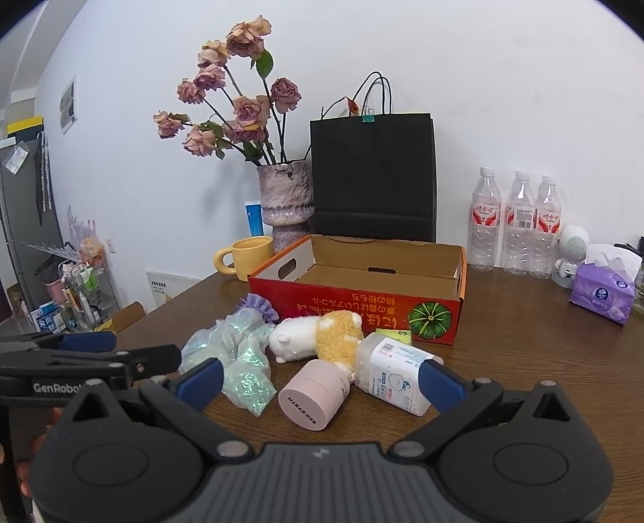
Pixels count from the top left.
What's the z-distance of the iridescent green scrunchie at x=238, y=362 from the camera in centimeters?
About 32.7 centimeters

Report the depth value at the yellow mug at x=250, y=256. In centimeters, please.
About 61.1 centimeters

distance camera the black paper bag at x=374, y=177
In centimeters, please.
About 54.6 centimeters

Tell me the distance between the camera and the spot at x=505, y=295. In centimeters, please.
About 48.5 centimeters

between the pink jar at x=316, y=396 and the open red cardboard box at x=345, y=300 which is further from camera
The open red cardboard box

